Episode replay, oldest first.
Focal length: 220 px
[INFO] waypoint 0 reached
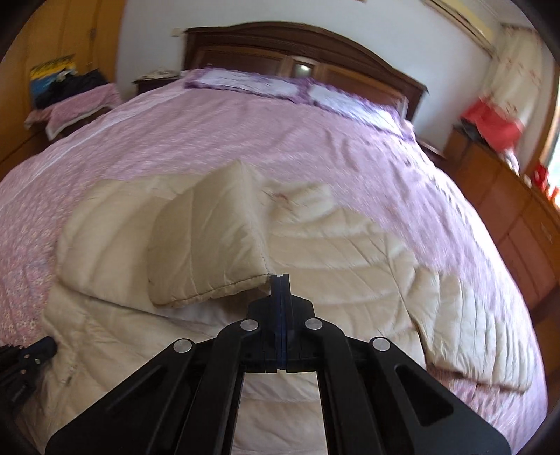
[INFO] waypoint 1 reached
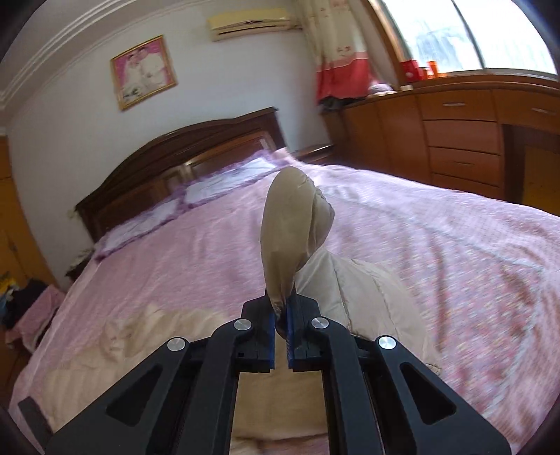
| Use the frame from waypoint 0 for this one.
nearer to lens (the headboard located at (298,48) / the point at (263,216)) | point at (263,216) |
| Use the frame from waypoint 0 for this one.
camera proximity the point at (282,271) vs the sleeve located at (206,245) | sleeve located at (206,245) |
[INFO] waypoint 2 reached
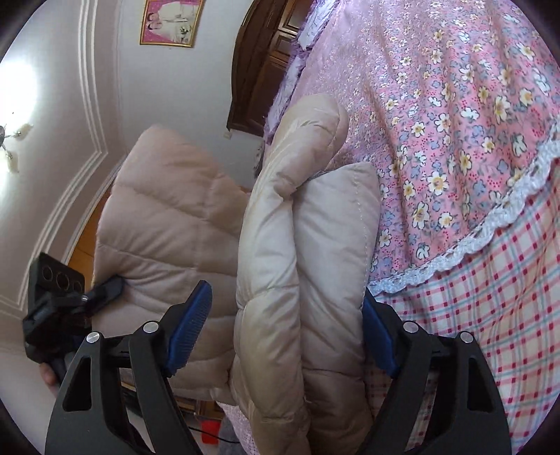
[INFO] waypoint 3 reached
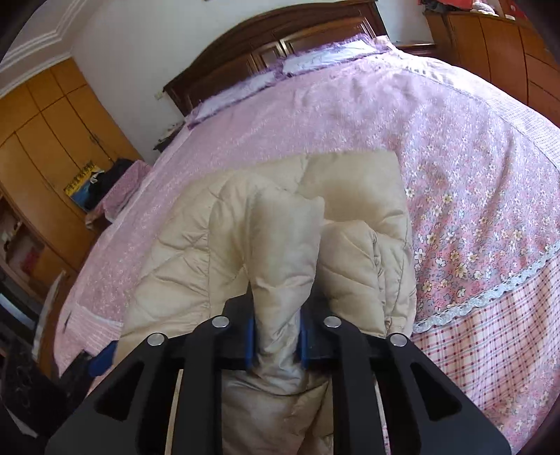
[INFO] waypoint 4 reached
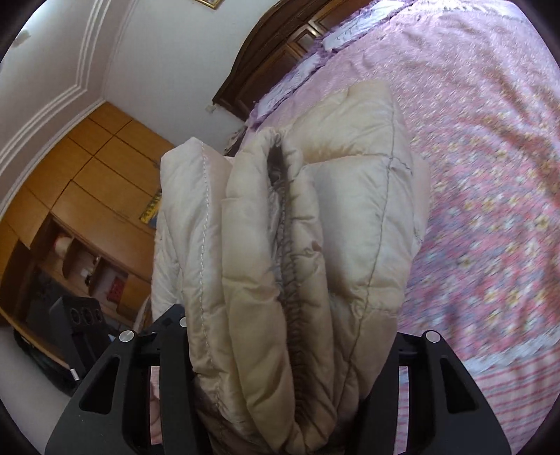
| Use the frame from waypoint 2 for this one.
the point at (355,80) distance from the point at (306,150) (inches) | 7.7 |
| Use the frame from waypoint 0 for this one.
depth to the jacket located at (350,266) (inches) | 9.4 |
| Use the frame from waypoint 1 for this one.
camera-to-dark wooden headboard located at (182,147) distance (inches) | 62.6 |
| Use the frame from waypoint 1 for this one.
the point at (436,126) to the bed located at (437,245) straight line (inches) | 44.3 |
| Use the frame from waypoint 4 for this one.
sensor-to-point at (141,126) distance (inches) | 82.1 |
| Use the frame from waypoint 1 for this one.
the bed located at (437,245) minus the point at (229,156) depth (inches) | -55.8 |
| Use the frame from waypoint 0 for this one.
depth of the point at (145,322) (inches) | 5.7 |
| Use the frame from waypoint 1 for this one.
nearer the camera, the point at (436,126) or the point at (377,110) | point at (436,126) |
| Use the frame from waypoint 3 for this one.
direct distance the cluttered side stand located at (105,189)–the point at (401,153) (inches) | 76.5 |
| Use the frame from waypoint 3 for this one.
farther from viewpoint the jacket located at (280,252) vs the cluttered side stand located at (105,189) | cluttered side stand |
